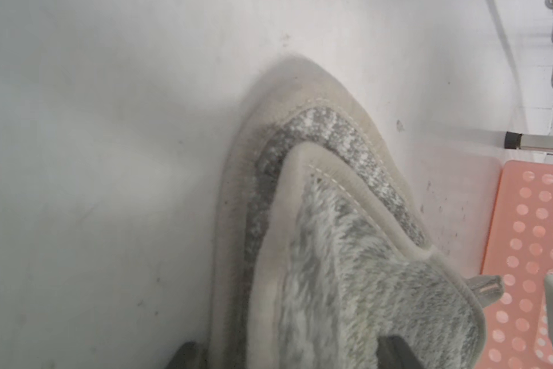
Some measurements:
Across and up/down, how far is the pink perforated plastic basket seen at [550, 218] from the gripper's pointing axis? 9.1 inches right, 4.4 inches down
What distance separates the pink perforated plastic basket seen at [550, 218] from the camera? 12.3 inches
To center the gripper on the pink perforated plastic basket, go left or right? right
